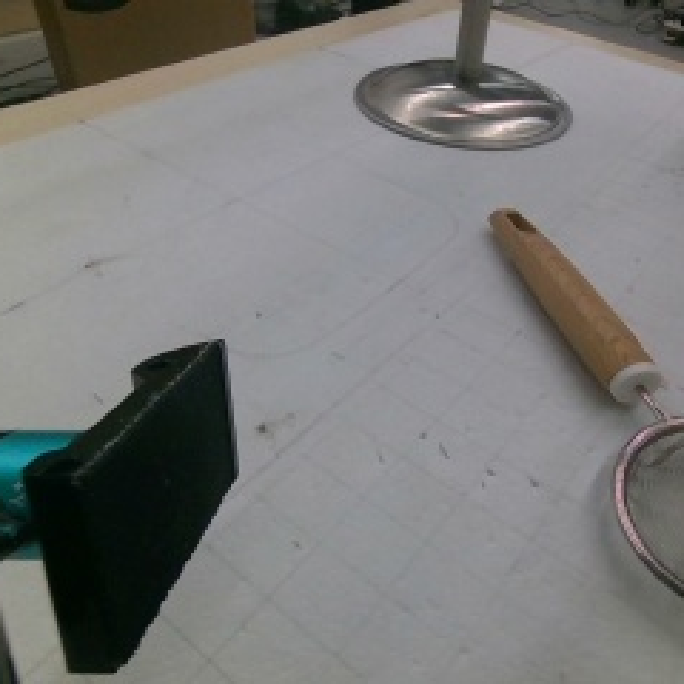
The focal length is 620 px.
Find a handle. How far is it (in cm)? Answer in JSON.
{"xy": [608, 346], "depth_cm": 22.1}
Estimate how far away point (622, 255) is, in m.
0.303
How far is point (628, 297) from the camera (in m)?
0.277
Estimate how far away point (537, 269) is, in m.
0.261
